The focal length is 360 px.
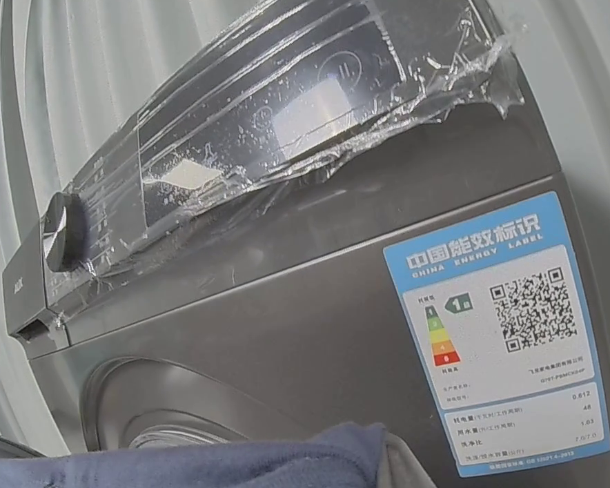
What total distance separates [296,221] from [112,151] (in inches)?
6.11

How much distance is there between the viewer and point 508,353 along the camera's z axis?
0.386ft

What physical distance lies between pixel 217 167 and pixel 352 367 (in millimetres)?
108

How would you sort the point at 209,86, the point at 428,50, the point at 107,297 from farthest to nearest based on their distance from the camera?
the point at 107,297
the point at 209,86
the point at 428,50

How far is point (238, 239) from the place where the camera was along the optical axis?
0.552ft

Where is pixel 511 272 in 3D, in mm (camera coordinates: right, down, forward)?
(72, 10, 113)

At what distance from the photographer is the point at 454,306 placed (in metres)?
0.125

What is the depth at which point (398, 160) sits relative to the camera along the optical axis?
12.6cm

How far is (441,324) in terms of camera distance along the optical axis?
129 mm

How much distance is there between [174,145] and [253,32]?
0.070 m

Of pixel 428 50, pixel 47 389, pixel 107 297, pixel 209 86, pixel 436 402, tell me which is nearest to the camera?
pixel 428 50

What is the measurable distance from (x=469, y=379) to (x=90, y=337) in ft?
0.933

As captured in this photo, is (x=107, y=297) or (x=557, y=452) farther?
(x=107, y=297)

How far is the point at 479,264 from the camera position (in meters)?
0.119

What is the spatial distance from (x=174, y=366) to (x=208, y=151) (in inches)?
5.71

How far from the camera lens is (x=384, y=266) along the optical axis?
0.449 feet

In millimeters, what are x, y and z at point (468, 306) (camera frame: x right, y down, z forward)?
(60, 24, 123)

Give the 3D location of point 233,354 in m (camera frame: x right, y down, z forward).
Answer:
(-0.039, 0.059, 0.188)

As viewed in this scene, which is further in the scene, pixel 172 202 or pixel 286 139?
pixel 172 202

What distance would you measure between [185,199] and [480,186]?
0.133 m

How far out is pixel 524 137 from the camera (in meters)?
0.104

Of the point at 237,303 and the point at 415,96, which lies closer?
the point at 415,96

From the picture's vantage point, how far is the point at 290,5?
0.143 meters
